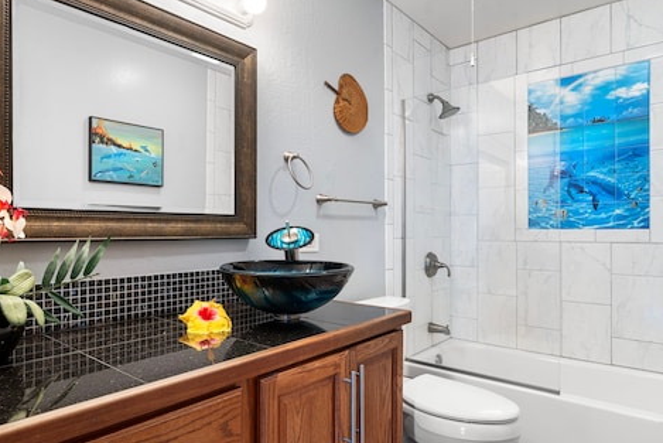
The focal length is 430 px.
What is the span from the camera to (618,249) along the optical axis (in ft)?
8.33

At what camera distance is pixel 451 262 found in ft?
10.0

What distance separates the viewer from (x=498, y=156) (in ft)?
9.62

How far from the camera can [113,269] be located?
1.28 m

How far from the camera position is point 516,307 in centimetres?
281

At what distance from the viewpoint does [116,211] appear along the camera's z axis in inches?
51.2

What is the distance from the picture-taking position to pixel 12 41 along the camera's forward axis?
1110 millimetres

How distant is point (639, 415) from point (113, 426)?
2.21 m

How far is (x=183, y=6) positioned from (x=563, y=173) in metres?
2.30

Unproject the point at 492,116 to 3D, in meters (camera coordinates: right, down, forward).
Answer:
(1.07, -0.69, 2.95)

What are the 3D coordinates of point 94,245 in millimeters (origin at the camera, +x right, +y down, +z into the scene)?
(-689, 72, 1248)

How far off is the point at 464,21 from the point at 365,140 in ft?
3.87

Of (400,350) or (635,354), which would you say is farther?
(635,354)

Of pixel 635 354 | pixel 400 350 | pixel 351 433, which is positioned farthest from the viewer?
pixel 635 354

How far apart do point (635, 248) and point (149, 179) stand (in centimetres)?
258

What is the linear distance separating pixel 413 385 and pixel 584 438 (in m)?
0.86

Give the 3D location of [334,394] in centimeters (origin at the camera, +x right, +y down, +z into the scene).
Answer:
(1, 45, 110)

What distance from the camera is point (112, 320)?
1.25 meters

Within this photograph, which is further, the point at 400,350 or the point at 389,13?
the point at 389,13

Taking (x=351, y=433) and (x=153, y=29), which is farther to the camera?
(x=153, y=29)

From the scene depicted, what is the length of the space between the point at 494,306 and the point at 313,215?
1579 millimetres

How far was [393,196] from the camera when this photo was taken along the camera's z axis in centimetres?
255

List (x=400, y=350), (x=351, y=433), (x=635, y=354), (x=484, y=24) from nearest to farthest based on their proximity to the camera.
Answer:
(x=351, y=433) < (x=400, y=350) < (x=635, y=354) < (x=484, y=24)
